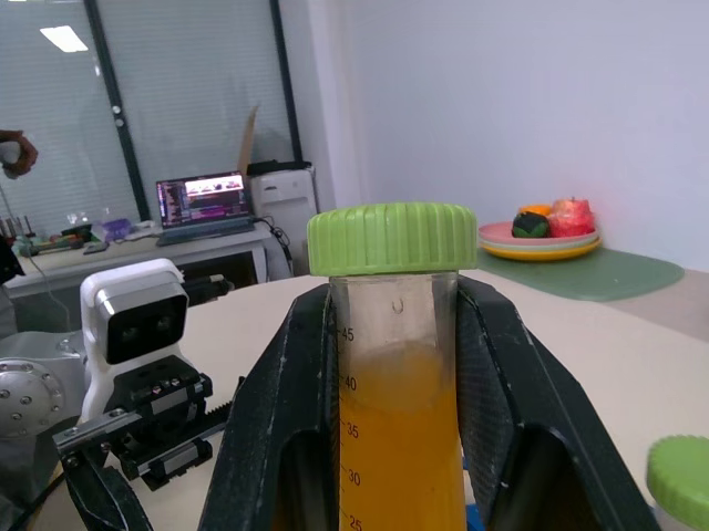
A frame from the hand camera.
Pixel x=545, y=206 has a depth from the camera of 787 mm.
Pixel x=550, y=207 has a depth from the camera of 781 mm.
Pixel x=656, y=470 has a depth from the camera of 148 mm.
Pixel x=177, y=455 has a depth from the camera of 234 mm.
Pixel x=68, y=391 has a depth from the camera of 282 mm.
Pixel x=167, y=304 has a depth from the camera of 230 mm.
